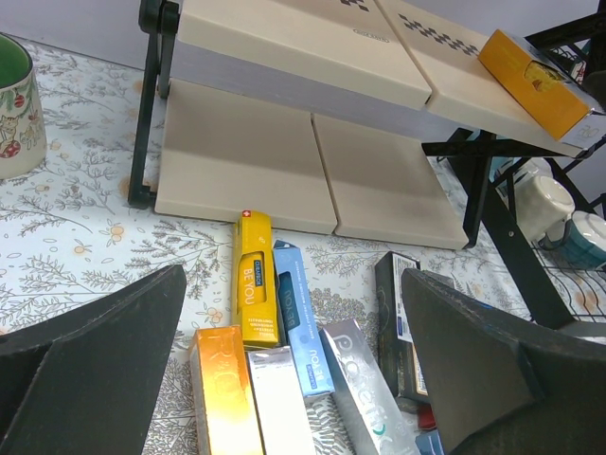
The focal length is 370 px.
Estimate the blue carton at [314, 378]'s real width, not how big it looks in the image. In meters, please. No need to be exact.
Roughly 0.03 m
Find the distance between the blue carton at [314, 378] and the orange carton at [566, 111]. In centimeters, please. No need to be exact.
Roughly 38 cm
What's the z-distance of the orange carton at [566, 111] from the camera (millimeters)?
Roughly 390 mm
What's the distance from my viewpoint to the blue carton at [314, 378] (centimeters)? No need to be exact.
Roughly 35 cm
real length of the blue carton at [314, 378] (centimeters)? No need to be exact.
Roughly 17 cm
